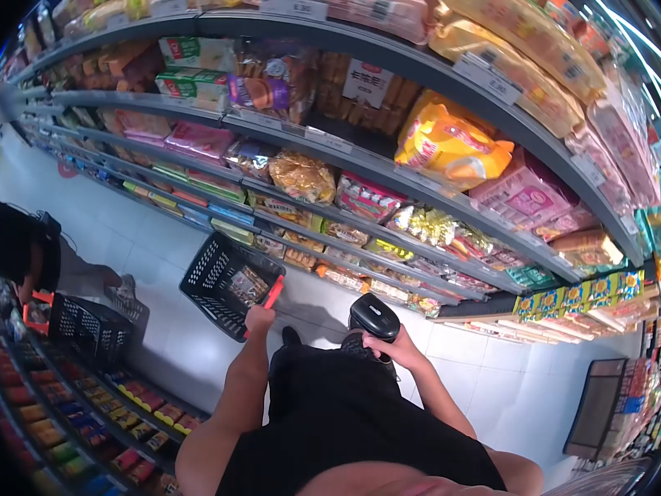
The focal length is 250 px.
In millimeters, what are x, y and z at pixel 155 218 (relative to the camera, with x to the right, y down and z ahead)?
(-1326, -211, 1573)

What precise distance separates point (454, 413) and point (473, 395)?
1759 millimetres

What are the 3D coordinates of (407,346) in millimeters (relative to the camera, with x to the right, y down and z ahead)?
(150, 194, 457)

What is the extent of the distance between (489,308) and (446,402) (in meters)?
0.881

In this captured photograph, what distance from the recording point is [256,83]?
0.381 m

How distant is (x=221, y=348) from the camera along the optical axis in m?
1.719

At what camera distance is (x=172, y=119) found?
2.195ft

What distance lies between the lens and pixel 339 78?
1.361ft

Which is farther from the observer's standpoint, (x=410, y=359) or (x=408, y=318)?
(x=408, y=318)

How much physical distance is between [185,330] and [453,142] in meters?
1.897

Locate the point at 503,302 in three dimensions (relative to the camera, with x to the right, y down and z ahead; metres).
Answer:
(0.818, 0.265, 0.982)

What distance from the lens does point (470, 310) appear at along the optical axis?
1256 millimetres

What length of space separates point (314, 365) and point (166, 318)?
1.415m

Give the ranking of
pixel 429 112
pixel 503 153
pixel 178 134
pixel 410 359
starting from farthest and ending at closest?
pixel 178 134 → pixel 410 359 → pixel 429 112 → pixel 503 153

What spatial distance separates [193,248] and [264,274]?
0.601 m

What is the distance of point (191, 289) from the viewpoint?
3.860 ft

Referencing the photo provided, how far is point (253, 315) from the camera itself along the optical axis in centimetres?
74.9

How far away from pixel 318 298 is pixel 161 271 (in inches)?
45.25

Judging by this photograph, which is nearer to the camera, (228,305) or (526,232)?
(526,232)

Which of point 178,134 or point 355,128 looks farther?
point 178,134

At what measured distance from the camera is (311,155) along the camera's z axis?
577 mm

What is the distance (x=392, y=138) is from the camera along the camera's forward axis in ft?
1.755

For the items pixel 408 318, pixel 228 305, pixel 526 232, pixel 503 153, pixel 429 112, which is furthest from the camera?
pixel 408 318
